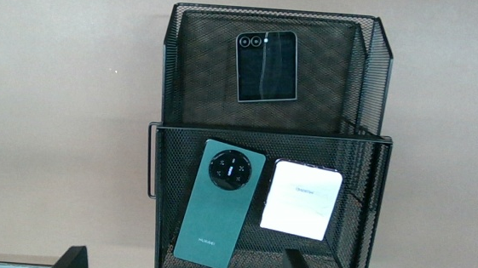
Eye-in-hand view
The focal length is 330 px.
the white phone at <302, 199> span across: 7.4 cm
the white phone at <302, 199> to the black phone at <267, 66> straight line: 20.1 cm
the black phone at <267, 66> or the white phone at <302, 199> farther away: The black phone
